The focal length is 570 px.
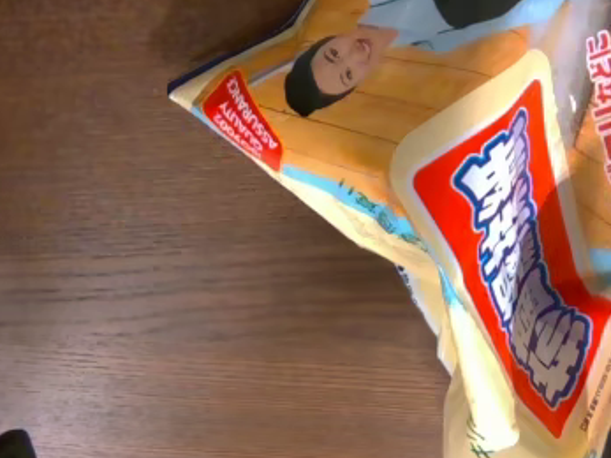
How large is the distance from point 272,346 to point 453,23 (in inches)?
5.27

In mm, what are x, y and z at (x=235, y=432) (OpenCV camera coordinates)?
(-29, 84, 234)

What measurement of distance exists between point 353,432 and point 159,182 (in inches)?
4.82

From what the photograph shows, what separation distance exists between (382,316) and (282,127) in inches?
3.60

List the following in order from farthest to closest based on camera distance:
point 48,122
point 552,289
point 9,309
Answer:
1. point 9,309
2. point 48,122
3. point 552,289

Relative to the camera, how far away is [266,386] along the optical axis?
0.223 metres

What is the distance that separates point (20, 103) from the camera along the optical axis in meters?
0.198

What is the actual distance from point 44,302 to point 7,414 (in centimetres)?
6.5

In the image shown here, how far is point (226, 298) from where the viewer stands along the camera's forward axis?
0.212 meters

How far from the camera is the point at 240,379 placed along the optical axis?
0.224m

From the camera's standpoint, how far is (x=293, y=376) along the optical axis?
0.722 feet

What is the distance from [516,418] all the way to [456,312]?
0.109ft

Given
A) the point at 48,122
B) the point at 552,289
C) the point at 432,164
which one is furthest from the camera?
the point at 48,122

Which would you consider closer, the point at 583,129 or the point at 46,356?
the point at 583,129

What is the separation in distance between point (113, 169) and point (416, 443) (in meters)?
0.154

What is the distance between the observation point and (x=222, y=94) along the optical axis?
15.2 centimetres

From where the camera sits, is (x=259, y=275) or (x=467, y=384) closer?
(x=467, y=384)

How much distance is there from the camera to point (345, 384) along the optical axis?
0.218 metres

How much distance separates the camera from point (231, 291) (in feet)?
0.692

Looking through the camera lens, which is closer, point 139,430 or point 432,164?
point 432,164

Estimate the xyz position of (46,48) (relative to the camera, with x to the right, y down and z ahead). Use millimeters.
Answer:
(-84, -58, 190)

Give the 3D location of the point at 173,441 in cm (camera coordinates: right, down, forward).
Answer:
(-5.6, 9.1, 24.1)

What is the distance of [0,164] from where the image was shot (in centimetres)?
20.7
